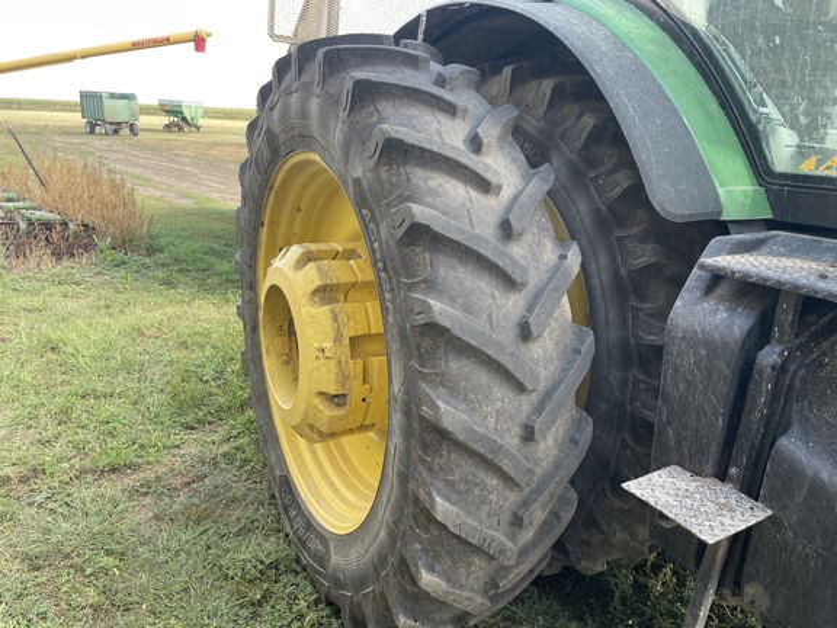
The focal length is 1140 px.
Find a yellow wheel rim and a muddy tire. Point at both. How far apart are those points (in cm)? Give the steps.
Yellow wheel rim: at (323, 342), depth ≈ 397.9 cm
Muddy tire: at (602, 292), depth ≈ 374.1 cm
Difference across the image ≈ 94.8 cm
Depth difference = 397.9 − 374.1 = 23.8 cm
Straight-line distance = √(difference across the image² + depth difference²) = √(94.8² + 23.8²) = 97.7 cm
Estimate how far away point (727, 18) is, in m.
3.56
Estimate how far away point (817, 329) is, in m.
3.00
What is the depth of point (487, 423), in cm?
331.8
